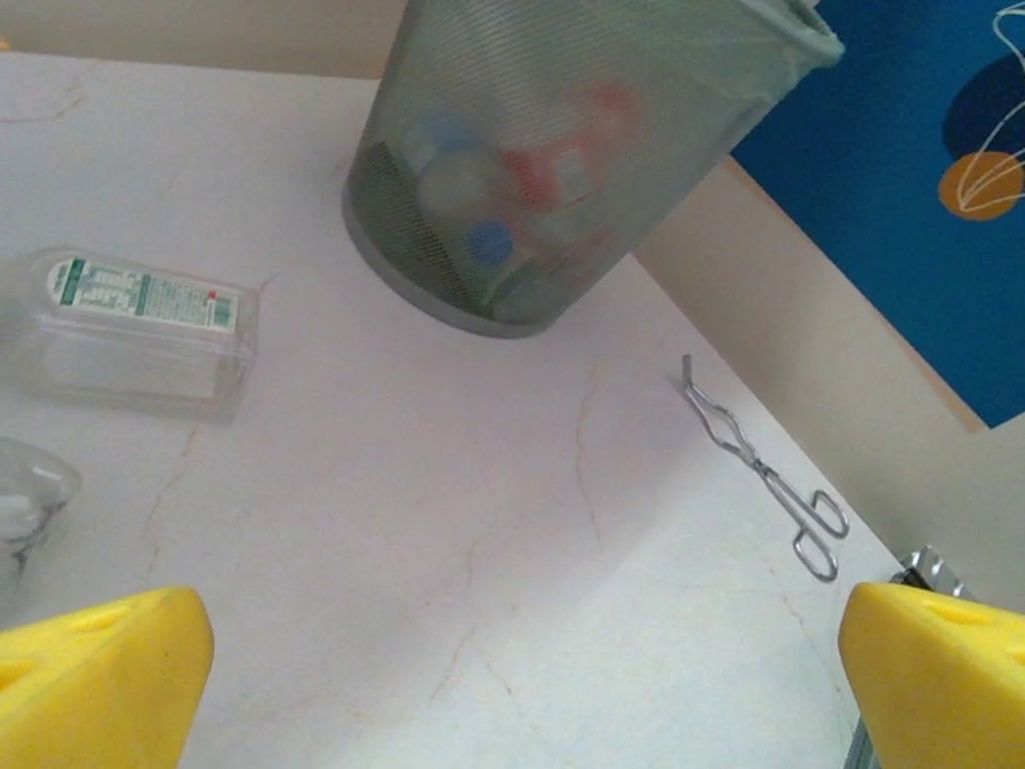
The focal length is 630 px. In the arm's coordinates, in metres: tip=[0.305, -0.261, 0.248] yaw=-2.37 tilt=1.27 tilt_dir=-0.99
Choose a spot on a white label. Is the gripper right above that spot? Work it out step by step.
White label: pixel (84, 284)
Where the gripper would land: below the picture
Gap right in the picture ~ -0.130 m
Gap up in the picture ~ 0.185 m
Picture right, in the arm's axes = (cos(yaw), sin(yaw)) = (cos(-2.37), sin(-2.37)) = (-0.717, -0.697)
Picture up, in the arm's axes = (-sin(yaw), cos(yaw)) = (0.697, -0.717)
Move = gap right * picture right + gap up * picture up = -0.130 * (-0.717, -0.697) + 0.185 * (0.697, -0.717) = (0.222, -0.042) m
New position = tip + move = (0.305, -0.261) + (0.222, -0.042) = (0.527, -0.303) m
Distance to move = sqrt(0.222**2 + (-0.042)**2) = 0.226 m
Lined up (within 0.02 m)? 0.226 >= 0.02, so no
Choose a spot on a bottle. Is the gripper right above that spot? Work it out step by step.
Bottle: pixel (101, 329)
Where the gripper would land: below the picture
Gap right in the picture ~ -0.115 m
Gap up in the picture ~ 0.167 m
Picture right, in the arm's axes = (cos(yaw), sin(yaw)) = (cos(-2.37), sin(-2.37)) = (-0.717, -0.697)
Picture up, in the arm's axes = (-sin(yaw), cos(yaw)) = (0.697, -0.717)
Move = gap right * picture right + gap up * picture up = -0.115 * (-0.717, -0.697) + 0.167 * (0.697, -0.717) = (0.199, -0.040) m
New position = tip + move = (0.305, -0.261) + (0.199, -0.040) = (0.504, -0.301) m
Distance to move = sqrt(0.199**2 + (-0.040)**2) = 0.203 m
Lined up (within 0.02 m)? 0.203 >= 0.02, so no
